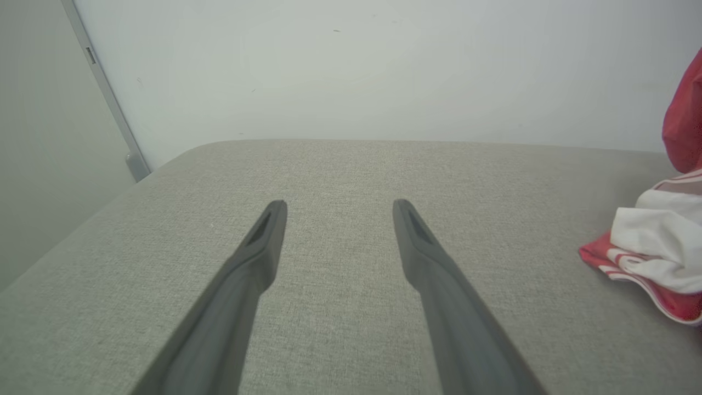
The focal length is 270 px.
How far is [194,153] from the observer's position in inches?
18.67

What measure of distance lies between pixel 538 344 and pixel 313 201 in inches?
9.25

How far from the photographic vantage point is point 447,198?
0.30 m

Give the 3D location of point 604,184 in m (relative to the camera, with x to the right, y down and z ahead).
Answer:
(0.316, -0.007, 0.316)

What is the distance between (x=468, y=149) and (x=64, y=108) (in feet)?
2.84

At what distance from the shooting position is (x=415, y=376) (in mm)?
167

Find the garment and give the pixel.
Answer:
(652,253)

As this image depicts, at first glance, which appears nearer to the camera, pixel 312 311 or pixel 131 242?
pixel 312 311

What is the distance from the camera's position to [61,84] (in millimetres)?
570

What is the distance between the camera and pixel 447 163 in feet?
1.24

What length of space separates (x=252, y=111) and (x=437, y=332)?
0.71 m

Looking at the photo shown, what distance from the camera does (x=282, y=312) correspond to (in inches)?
8.05

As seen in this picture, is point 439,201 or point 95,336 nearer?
point 95,336

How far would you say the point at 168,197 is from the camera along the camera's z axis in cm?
34.9

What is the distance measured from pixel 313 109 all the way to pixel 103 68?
556mm

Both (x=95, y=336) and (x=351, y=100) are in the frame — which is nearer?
(x=95, y=336)

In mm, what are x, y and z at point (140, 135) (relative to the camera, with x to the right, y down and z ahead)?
(-610, -160, 772)

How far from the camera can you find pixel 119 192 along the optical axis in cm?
74.4
